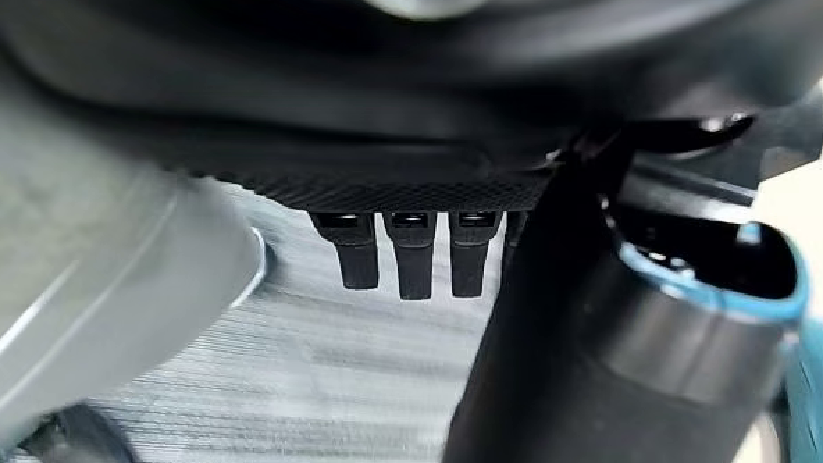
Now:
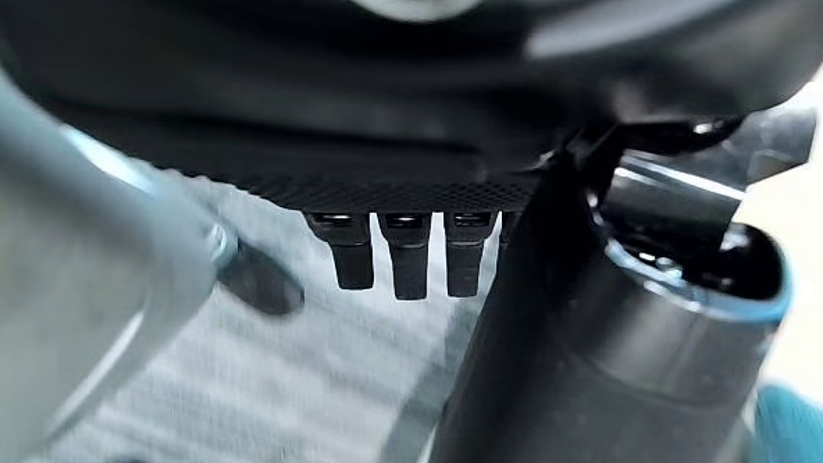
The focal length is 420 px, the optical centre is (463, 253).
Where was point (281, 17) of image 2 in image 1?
on the gripper
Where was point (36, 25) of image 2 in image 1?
on the gripper
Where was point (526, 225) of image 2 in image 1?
on the gripper
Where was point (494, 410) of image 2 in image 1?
on the gripper
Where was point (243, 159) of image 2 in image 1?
on the gripper
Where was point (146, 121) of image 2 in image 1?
on the gripper
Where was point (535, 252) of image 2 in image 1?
on the gripper
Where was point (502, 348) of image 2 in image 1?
on the gripper
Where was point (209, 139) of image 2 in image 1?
on the gripper
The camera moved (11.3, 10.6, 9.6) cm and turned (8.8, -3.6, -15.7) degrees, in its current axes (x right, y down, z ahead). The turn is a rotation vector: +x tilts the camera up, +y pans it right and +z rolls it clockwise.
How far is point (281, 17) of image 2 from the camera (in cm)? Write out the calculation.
Same point in image 1: it moves with the camera, so can't triangulate
Depth ≈ 4.7 cm
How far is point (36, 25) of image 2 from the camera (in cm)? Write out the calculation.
Same point in image 1: it moves with the camera, so can't triangulate
Depth ≈ 4.5 cm
